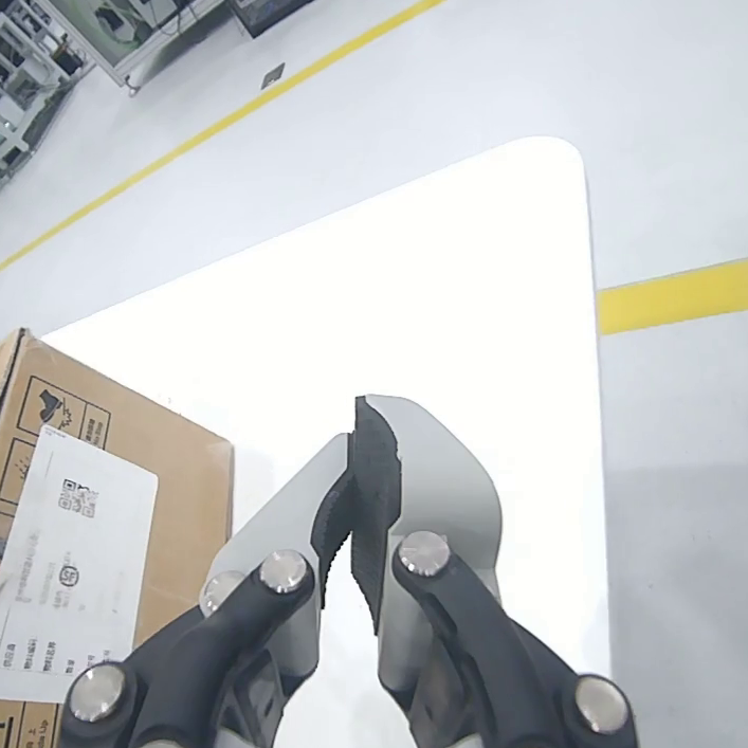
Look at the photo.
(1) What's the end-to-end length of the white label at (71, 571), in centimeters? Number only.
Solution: 12.4
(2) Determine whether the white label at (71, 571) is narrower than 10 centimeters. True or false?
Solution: True.
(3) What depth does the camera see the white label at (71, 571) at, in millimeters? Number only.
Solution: 247
